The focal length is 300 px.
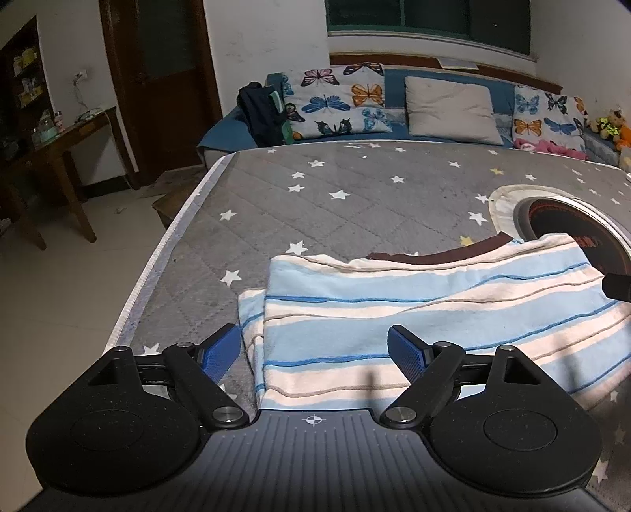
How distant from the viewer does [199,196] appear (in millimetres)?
452

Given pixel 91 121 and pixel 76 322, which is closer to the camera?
pixel 76 322

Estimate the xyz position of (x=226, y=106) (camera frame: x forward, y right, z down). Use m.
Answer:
(1.825, -0.621, -1.076)

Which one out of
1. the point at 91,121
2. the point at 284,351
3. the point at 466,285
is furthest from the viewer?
the point at 91,121

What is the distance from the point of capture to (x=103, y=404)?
53 millimetres

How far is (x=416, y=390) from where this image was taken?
0.234 ft

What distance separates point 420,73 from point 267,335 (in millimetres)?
1962

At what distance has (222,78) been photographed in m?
1.690

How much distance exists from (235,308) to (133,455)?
230 millimetres

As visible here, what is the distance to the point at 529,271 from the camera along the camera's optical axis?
0.241 m

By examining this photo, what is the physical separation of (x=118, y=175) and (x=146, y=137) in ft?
1.438

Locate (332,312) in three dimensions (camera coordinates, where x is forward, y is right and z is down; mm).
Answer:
(227, 14, 42)

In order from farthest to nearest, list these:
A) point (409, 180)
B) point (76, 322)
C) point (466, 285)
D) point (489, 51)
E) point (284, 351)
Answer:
point (489, 51) → point (76, 322) → point (409, 180) → point (466, 285) → point (284, 351)

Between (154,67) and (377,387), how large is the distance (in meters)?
2.633

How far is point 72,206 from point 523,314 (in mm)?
2194

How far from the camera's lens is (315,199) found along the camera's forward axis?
403mm

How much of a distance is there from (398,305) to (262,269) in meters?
0.146

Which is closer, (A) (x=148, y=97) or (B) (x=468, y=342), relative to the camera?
(B) (x=468, y=342)

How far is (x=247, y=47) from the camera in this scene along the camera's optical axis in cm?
155.6

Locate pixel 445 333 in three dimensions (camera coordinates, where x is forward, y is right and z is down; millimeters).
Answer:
(207, 101, 58)

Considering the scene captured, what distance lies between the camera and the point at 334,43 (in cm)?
185.9

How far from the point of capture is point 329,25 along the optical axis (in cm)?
191.2

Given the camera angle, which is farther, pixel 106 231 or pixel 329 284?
pixel 106 231
